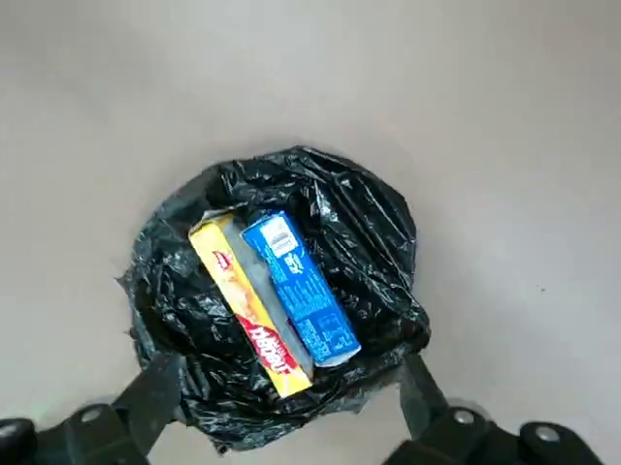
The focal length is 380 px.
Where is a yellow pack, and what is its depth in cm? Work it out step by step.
Pixel: (208, 236)
Edges: (207, 220), (290, 395)
Size in the image = sqrt((290 - 207)**2 + (395 - 220)**2) = 194 px
True size ~ 20.3 cm
Distance = focal length * true size / size in the image = 380 * 20.3 / 194 = 39.8 cm
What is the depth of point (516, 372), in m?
0.48
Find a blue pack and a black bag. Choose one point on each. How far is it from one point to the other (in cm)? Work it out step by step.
Blue pack: at (311, 305), depth ~ 40.7 cm
Black bag: at (354, 222), depth ~ 39.9 cm
Gap across the image ~ 10.0 cm
Depth gap = 40.7 - 39.9 = 0.8 cm
Distance = sqrt(gap across the image**2 + depth gap**2) = sqrt(10.0**2 + 0.8**2) = 10.0 cm
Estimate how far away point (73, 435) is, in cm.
9.0
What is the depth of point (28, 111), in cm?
43.4
